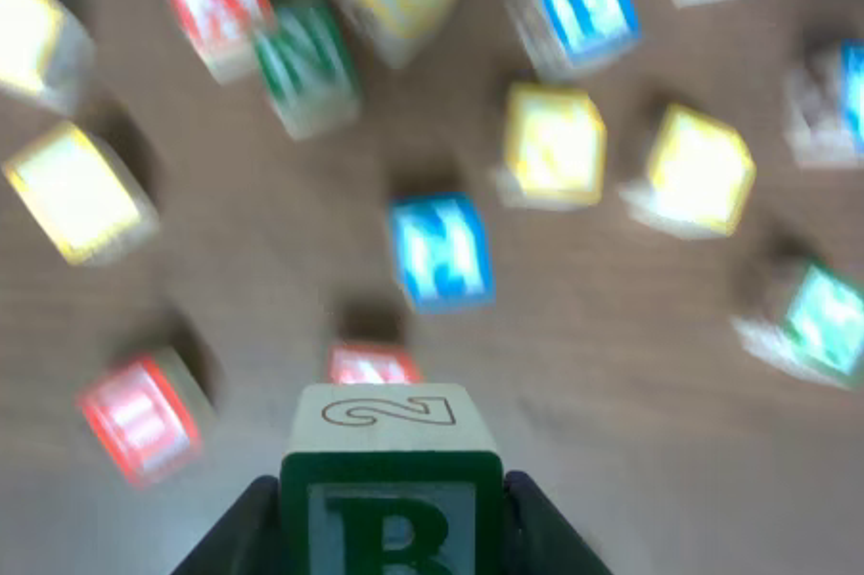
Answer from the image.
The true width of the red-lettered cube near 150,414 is 3.8 centimetres.
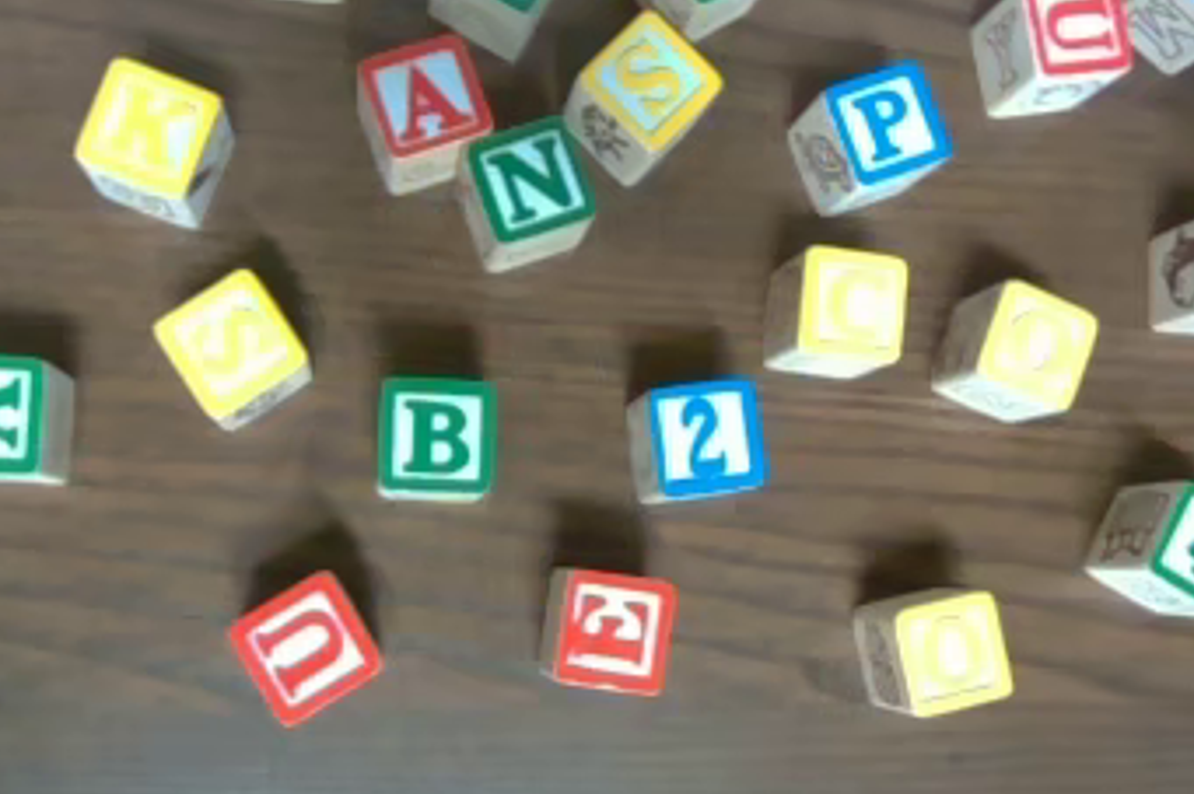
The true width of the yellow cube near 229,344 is 3.0 centimetres.
